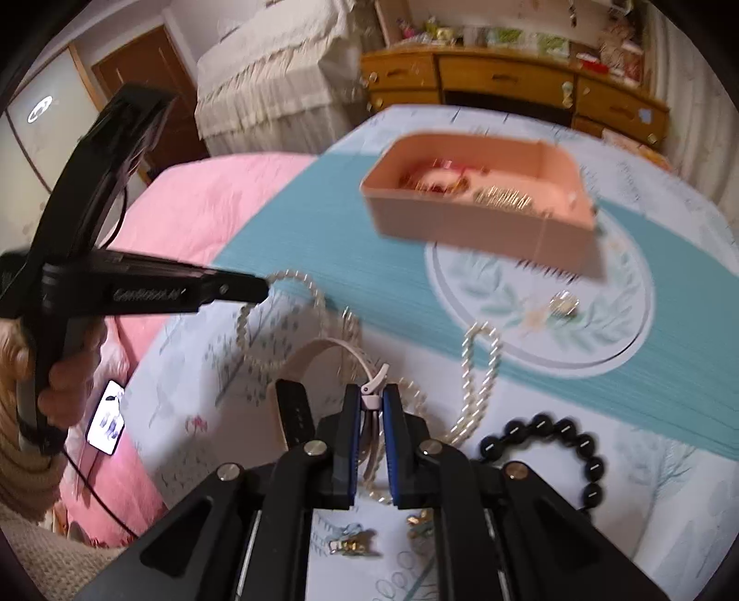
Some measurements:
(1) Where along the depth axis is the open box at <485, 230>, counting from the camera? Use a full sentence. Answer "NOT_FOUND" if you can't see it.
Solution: The open box at <485, 230> is at a depth of 18 cm.
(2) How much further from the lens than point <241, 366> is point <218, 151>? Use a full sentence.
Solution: Taking point <241, 366> as the reference, point <218, 151> is farther away by 149 cm.
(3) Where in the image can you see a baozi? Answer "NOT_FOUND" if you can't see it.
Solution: NOT_FOUND
